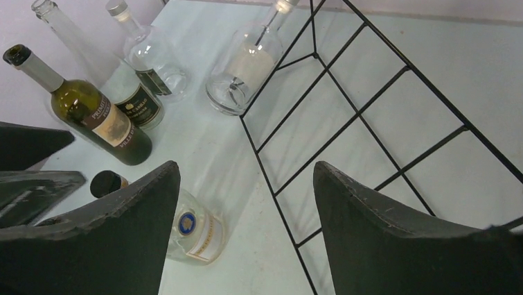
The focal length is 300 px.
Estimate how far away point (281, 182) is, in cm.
50.6
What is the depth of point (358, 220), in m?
0.09
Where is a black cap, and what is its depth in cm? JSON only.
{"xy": [106, 183], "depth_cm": 28.5}
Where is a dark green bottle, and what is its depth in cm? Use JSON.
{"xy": [83, 107], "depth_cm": 45.7}
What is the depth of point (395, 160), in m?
0.47
